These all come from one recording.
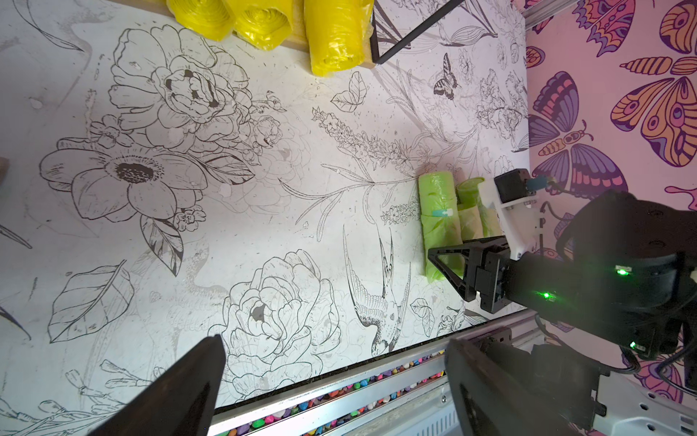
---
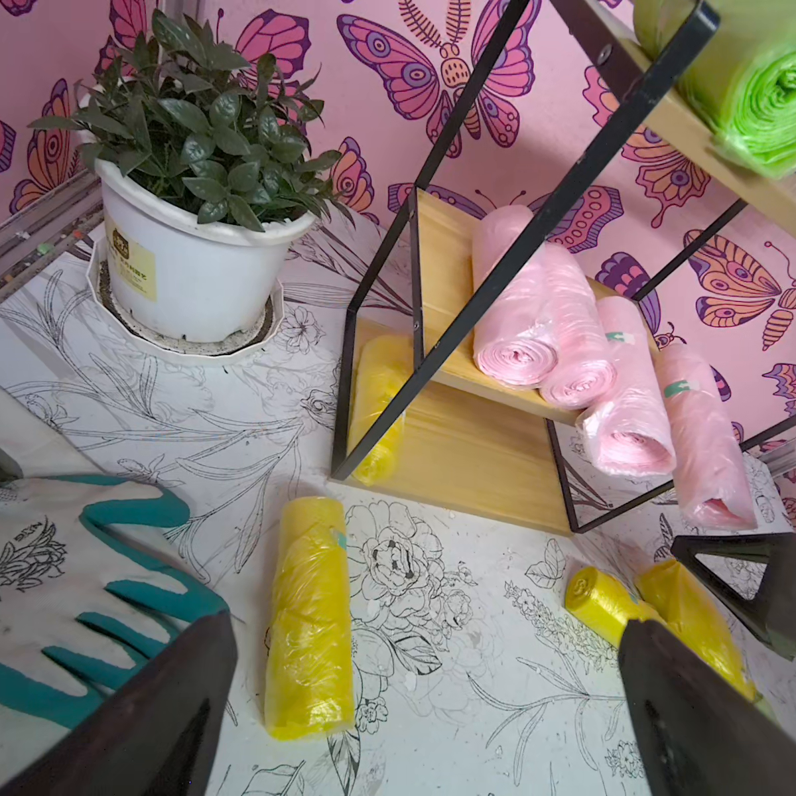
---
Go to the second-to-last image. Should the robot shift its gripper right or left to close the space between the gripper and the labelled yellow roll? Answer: Left
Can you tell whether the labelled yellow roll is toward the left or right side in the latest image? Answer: Right
